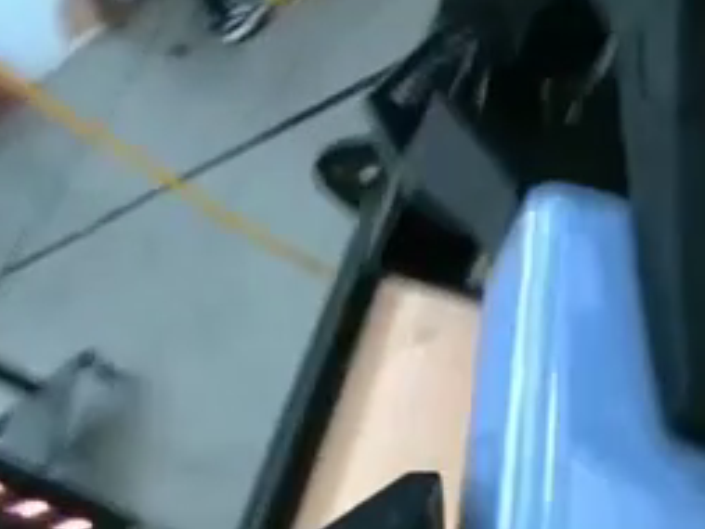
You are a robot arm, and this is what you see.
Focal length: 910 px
In this picture, how far from the camera is the point at <174, 112> (metres)? No need to be exact.
4.6
Estimate the distance from the camera to the point at <243, 469>. Report lengths in metres. No need to be exact.
2.3
What's the distance to the point at <79, 307> from the camera position (metres)? No need to be exact.
3.9
